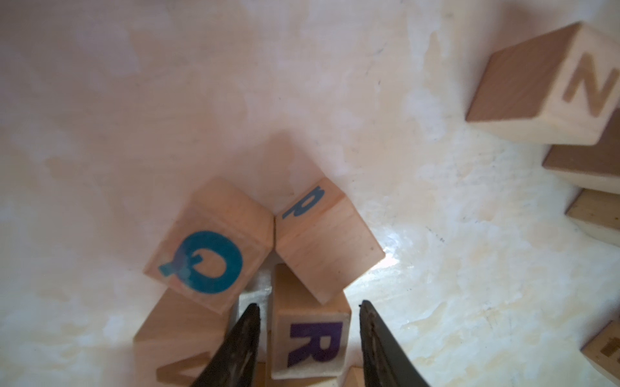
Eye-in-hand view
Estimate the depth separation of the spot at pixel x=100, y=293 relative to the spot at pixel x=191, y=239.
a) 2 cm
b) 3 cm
b) 3 cm
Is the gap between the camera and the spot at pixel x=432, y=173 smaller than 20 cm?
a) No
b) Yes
b) Yes
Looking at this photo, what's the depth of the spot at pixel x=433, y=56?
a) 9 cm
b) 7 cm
a) 9 cm
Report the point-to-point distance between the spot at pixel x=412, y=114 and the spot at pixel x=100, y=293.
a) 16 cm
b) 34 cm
a) 16 cm
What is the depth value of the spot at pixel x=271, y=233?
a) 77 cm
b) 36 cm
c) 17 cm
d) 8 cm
d) 8 cm
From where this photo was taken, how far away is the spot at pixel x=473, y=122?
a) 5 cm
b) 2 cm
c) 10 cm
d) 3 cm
c) 10 cm
